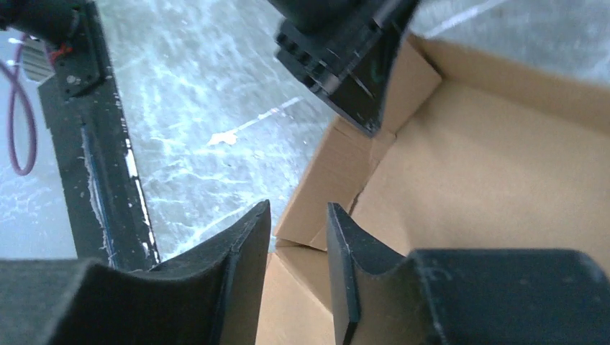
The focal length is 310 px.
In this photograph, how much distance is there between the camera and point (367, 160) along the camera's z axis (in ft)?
0.880

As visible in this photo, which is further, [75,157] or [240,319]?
[75,157]

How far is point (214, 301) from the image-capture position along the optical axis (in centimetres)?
6.5

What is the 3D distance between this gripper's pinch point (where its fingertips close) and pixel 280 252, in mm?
105

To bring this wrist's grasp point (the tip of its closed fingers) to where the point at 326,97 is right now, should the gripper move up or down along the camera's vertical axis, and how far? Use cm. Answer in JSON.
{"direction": "up", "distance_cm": 6.5}

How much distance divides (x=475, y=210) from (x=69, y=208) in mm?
461

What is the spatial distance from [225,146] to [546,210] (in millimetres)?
288

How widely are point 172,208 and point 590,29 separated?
41.2 cm

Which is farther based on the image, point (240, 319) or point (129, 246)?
point (129, 246)

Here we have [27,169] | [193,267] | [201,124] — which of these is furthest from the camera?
[27,169]

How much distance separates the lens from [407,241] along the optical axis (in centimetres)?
26.1

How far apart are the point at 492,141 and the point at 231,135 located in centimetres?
24.1

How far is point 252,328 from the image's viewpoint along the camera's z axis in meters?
0.106

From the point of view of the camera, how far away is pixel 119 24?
1.296 ft

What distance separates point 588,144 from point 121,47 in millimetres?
487

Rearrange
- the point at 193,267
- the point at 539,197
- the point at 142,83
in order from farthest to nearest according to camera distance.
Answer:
the point at 142,83
the point at 539,197
the point at 193,267

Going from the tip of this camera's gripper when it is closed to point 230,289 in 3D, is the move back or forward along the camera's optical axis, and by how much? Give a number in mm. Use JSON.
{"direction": "back", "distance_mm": 71}

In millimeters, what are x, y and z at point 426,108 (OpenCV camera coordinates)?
(97, -52, 262)

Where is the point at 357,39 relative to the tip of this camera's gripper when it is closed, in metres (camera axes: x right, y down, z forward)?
(0.031, -0.090, 0.020)

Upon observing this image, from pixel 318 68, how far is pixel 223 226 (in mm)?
212

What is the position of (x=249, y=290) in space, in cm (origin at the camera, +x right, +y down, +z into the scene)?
(-2.0, 3.8, 9.9)

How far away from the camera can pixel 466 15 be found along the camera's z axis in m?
0.263

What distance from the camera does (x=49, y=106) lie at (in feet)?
1.379

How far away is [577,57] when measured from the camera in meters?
0.236

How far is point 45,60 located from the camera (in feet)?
1.409

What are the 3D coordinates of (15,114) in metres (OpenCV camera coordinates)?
(-0.422, -0.081, 0.442)

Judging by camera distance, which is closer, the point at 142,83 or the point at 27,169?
the point at 142,83
